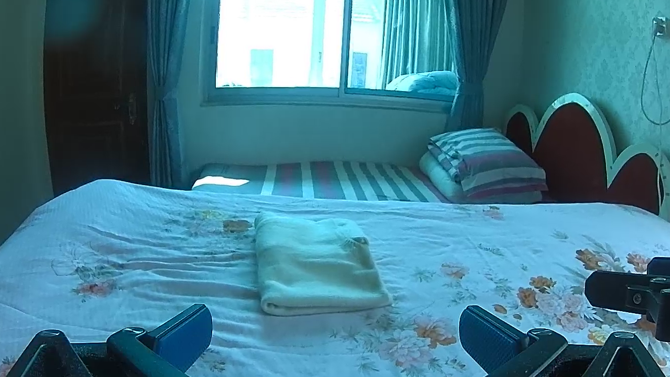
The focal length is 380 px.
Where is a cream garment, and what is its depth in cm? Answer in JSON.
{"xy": [318, 267], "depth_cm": 57.6}
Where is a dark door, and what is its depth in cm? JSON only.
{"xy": [95, 70], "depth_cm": 196.6}
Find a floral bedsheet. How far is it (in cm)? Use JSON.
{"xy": [135, 272], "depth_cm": 56.0}
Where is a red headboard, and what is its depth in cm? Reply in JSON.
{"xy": [584, 156], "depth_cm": 162.6}
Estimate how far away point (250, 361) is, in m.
0.41
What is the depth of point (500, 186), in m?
1.76
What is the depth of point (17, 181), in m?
1.83
